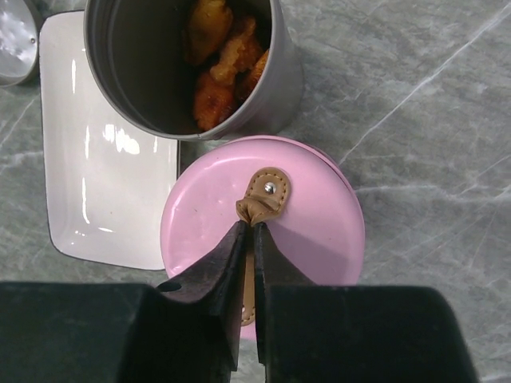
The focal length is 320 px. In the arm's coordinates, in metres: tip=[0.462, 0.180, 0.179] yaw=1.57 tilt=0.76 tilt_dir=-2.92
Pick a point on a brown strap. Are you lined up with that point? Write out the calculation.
Brown strap: pixel (268, 189)
Going straight down, the gripper lands at: (292, 186)
Offset right in the picture ≈ 0.009 m, after correcting for the viewing angle (in raw pixels, the point is left of the landing spot)
Offset up in the picture ≈ 0.018 m
Picture right, in the arm's axes = (cos(yaw), sin(yaw)) = (cos(1.57), sin(1.57)) = (0.001, 1.000)
Picture up, in the arm's axes = (-sin(yaw), cos(yaw)) = (-1.000, 0.001)
Move = offset right * picture right + offset up * picture up = 0.009 * (0.001, 1.000) + 0.018 * (-1.000, 0.001) = (-0.018, 0.009) m
New position = tip + move = (0.462, 0.180) + (-0.018, 0.009) = (0.444, 0.189) m
Distance to move = sqrt((-0.018)^2 + 0.009^2) = 0.02012 m
Lined up (within 0.02 m)? 0.02012 >= 0.02, so no
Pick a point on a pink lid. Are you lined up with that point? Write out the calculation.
Pink lid: pixel (318, 231)
Going straight down, the gripper lands at: (292, 186)
Offset right in the picture ≈ 0.032 m
Offset up in the picture ≈ -0.001 m
Picture right, in the arm's axes = (cos(yaw), sin(yaw)) = (cos(1.57), sin(1.57)) = (0.001, 1.000)
Picture up, in the arm's axes = (-sin(yaw), cos(yaw)) = (-1.000, 0.001)
Move = offset right * picture right + offset up * picture up = 0.032 * (0.001, 1.000) + (-0.001) * (-1.000, 0.001) = (0.001, 0.032) m
New position = tip + move = (0.462, 0.180) + (0.001, 0.032) = (0.463, 0.212) m
Distance to move = sqrt(0.001^2 + 0.032^2) = 0.032 m
Lined up (within 0.02 m)? 0.032 >= 0.02, so no
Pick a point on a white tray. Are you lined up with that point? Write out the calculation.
White tray: pixel (112, 171)
Going straight down, the gripper lands at: (292, 186)
Offset right in the picture ≈ -0.192 m
Offset up in the picture ≈ 0.012 m
Picture right, in the arm's axes = (cos(yaw), sin(yaw)) = (cos(1.57), sin(1.57)) = (0.001, 1.000)
Picture up, in the arm's axes = (-sin(yaw), cos(yaw)) = (-1.000, 0.001)
Move = offset right * picture right + offset up * picture up = -0.192 * (0.001, 1.000) + 0.012 * (-1.000, 0.001) = (-0.012, -0.192) m
New position = tip + move = (0.462, 0.180) + (-0.012, -0.192) = (0.450, -0.012) m
Distance to move = sqrt((-0.012)^2 + (-0.192)^2) = 0.192 m
Lined up (within 0.02 m)? 0.192 >= 0.02, so no
